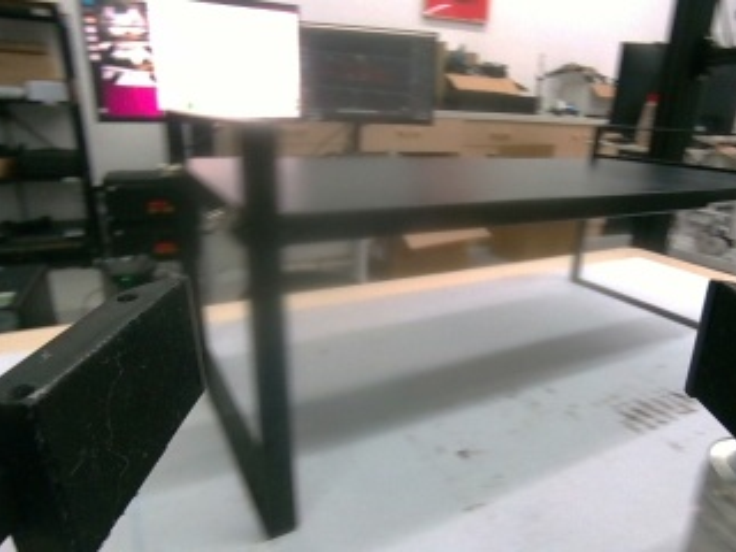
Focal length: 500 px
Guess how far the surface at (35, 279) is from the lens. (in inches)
It's about 57.0 in away.

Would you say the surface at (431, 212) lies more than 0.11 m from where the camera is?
Yes

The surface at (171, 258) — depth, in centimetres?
It's about 277.1 cm away.

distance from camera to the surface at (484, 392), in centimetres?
The depth is 35.0 cm.

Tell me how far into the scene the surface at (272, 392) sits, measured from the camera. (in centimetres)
Around 20.2 cm.

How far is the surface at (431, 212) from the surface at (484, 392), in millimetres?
They're about 180 mm apart.

